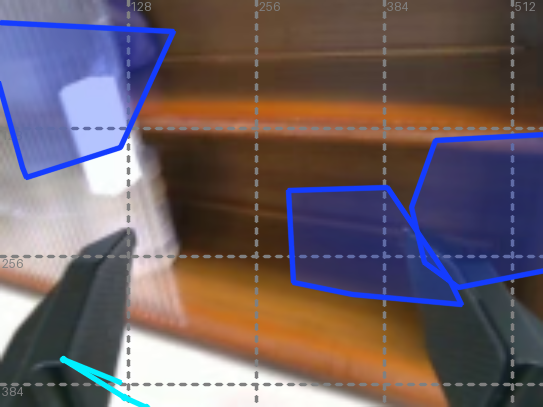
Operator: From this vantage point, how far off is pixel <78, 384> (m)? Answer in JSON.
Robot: {"answer_m": 0.069}
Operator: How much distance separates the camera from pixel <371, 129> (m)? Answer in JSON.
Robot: {"answer_m": 0.209}
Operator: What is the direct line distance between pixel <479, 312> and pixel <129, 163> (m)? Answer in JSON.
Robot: {"answer_m": 0.219}
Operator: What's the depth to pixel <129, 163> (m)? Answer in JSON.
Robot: {"answer_m": 0.260}
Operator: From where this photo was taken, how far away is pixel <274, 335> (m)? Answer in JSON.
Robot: {"answer_m": 0.306}
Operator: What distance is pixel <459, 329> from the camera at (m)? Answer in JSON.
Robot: {"answer_m": 0.085}
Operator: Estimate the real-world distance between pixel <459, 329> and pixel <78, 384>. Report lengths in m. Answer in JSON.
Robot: {"answer_m": 0.066}
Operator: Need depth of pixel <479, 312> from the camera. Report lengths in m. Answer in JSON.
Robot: {"answer_m": 0.079}
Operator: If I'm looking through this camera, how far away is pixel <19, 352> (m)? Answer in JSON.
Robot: {"answer_m": 0.067}
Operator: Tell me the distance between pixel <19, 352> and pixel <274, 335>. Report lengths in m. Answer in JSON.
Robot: {"answer_m": 0.251}
